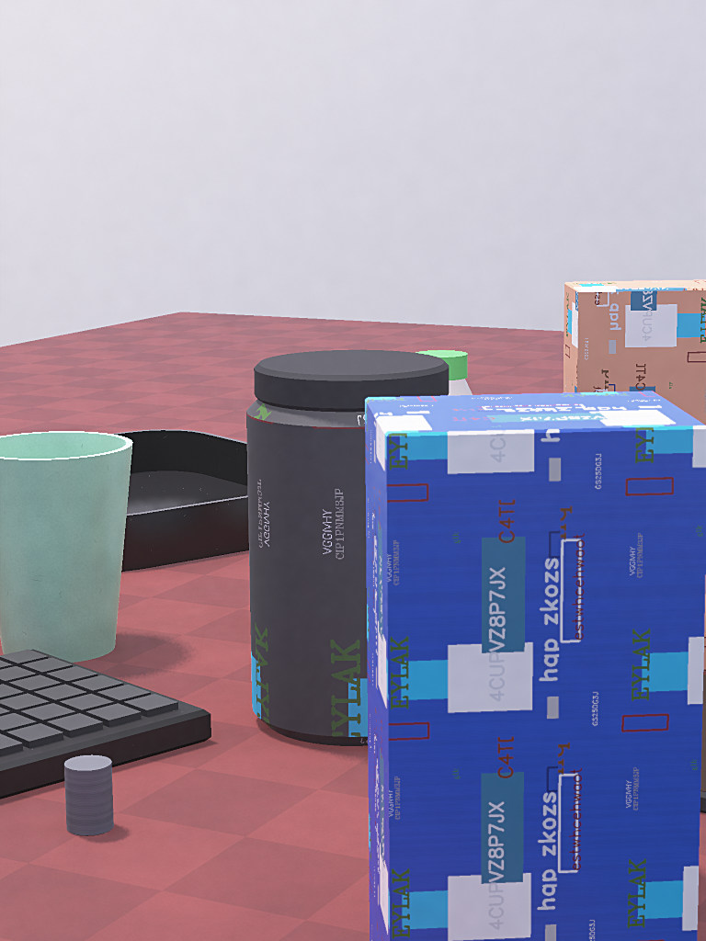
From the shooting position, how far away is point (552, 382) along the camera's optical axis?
5.988 ft

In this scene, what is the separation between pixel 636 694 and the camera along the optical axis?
561 mm

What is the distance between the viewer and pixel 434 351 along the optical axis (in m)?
1.138

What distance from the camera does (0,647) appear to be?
3.234ft

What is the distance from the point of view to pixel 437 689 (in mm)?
556

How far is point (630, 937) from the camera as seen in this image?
1.885 ft

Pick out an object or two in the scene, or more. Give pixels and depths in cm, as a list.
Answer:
- cup [62,541]: 94.0 cm

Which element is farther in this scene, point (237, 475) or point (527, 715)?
point (237, 475)

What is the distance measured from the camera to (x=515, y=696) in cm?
55.8

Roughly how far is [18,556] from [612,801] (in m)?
0.443

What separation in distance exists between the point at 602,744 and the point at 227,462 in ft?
2.719

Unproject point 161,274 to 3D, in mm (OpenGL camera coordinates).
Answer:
(-363, 371, -3839)

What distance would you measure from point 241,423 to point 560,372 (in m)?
0.388

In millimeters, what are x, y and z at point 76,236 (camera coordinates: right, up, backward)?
(-511, 433, -3758)

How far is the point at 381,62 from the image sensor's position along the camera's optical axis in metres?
3.954

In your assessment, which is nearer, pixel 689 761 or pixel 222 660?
pixel 689 761

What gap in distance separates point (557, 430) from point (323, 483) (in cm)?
27.2

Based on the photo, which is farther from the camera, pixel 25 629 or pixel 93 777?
pixel 25 629
